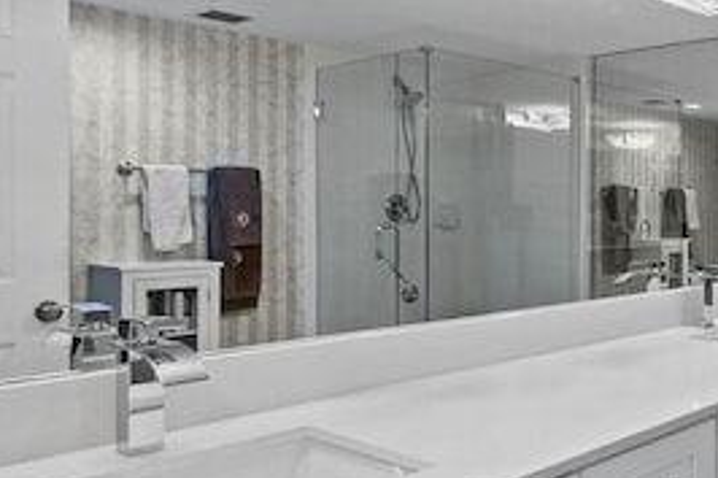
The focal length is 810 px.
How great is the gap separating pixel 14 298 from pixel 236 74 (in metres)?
0.44

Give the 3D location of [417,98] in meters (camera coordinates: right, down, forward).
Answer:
(0.12, -0.27, 1.58)

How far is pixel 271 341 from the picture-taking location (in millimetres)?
1469

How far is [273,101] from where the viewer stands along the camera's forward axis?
1349 millimetres

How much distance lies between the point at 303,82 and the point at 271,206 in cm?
21

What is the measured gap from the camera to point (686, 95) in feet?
7.58

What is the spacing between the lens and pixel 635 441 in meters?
1.17

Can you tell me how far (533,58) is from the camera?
1.84 meters

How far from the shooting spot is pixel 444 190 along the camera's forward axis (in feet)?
5.27

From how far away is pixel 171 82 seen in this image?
1.27 metres

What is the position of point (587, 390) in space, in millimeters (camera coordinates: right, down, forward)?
(452, 301, 1537)

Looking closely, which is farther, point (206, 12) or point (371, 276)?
point (371, 276)

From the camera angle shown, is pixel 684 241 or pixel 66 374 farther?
pixel 684 241

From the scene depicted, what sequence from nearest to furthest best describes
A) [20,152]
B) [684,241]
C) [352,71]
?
1. [20,152]
2. [352,71]
3. [684,241]

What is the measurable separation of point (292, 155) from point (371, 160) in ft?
0.54

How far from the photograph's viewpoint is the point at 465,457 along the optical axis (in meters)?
1.11

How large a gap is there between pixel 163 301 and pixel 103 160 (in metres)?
0.23

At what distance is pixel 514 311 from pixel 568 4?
0.80 m

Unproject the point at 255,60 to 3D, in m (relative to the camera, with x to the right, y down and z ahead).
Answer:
(-0.15, -0.28, 1.33)

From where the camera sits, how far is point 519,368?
5.89ft

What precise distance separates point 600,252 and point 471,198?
0.59 metres

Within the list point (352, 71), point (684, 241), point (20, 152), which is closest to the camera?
point (20, 152)
